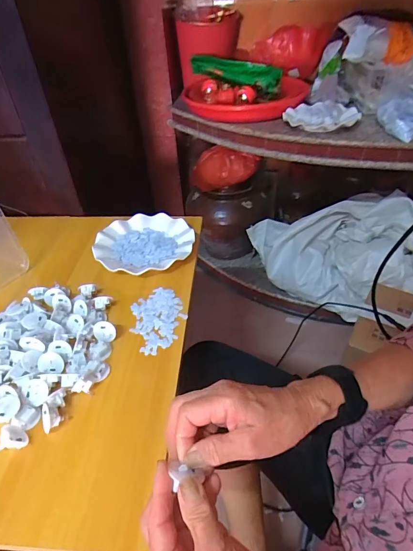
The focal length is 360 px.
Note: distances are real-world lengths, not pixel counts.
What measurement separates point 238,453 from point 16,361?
33.8 centimetres

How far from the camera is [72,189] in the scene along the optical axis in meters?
0.80

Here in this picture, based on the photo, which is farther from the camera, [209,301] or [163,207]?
[163,207]

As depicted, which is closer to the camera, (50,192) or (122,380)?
(122,380)

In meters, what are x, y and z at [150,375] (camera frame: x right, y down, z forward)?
(-0.075, 0.136, 0.479)

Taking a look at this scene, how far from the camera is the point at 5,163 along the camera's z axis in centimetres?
75.9

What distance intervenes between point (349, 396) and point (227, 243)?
950 millimetres

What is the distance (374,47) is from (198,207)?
2.061 ft

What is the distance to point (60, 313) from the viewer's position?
547 mm

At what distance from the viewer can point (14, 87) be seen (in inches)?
25.66

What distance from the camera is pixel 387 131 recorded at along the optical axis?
81.9cm

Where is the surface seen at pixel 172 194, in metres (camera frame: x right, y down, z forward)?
(-0.147, -0.351, 1.555)

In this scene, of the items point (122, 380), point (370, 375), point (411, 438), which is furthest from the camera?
point (122, 380)

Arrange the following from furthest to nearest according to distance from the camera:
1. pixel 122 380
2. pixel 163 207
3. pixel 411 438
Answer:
pixel 163 207
pixel 122 380
pixel 411 438

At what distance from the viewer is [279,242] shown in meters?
1.11

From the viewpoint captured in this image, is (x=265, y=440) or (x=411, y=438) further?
(x=411, y=438)

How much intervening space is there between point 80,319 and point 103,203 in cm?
104.0

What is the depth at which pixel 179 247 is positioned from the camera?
66.6 centimetres

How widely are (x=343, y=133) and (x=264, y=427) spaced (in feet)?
2.53

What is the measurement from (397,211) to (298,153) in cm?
37.5

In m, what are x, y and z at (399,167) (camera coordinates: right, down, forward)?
(0.446, -0.250, 0.831)

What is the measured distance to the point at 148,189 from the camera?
1465 mm

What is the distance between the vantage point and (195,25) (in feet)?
3.33
